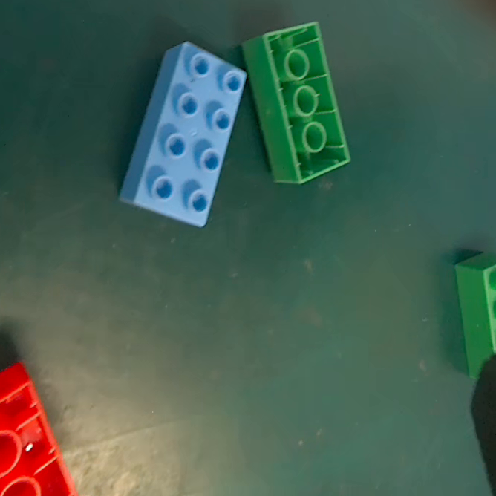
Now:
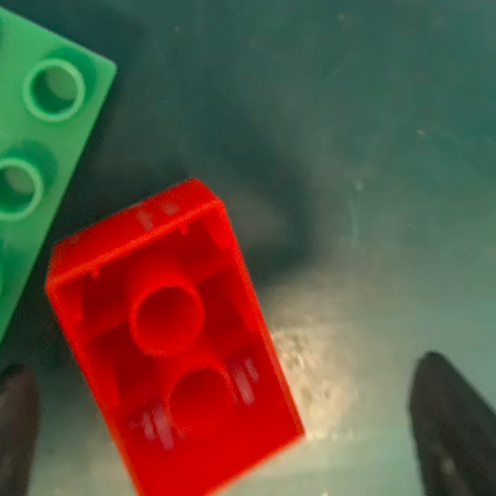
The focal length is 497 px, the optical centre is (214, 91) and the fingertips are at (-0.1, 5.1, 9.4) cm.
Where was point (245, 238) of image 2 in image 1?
[52, 395]
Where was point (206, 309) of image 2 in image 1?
[22, 446]
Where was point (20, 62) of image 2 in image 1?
out of view
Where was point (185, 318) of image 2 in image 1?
[10, 453]
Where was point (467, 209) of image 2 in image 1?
[198, 348]
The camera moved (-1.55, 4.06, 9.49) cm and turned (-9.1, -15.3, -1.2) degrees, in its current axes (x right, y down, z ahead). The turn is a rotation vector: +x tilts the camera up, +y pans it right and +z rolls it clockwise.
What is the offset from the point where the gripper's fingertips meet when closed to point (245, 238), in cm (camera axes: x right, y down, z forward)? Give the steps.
In image 1: (52, 395)
Lens distortion: small
With the camera's turn undone = (52, 395) rotated by (9.1, 15.3, 1.2) degrees = (192, 282)
Parallax in x = 192 − 245 = -53 px
Pixels from centre = 192 − 214 = -22 px
Depth = (focal length × move right − pixels from centre × move ahead) ÷ parallax = (497 × (-1.55) − (-22) × 9.49) ÷ (-53) = (-770.35 − (-208.78)) ÷ (-53) = -561.57 ÷ (-53) = 10.6 cm
Right of the camera ≈ 0.7 cm
Down from the camera ≈ 2.9 cm
Offset = (right, down, depth) − fingertips = (0.7, 2.9, 10.6) − (-0.1, 5.1, 9.4) = (0.8, -2.2, 1.2) cm
Between the fingers? no
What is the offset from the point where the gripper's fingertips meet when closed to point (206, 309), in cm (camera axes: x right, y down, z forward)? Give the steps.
In image 1: (22, 446)
Lens distortion: small
With the camera's turn undone = (22, 446) rotated by (9.1, 15.3, 1.2) degrees = (168, 319)
Parallax in x = 168 − 206 = -38 px
Pixels from centre = 168 − 214 = -46 px
Depth = (focal length × move right − pixels from centre × move ahead) ÷ parallax = (497 × (-1.55) − (-46) × 9.49) ÷ (-38) = (-770.35 − (-436.54)) ÷ (-38) = -333.81 ÷ (-38) = 8.8 cm
Right of the camera ≈ -0.1 cm
Down from the camera ≈ 3.6 cm
Offset = (right, down, depth) − fingertips = (-0.1, 3.6, 8.8) − (-0.1, 5.1, 9.4) = (0.0, -1.5, -0.6) cm
Between the fingers? maybe
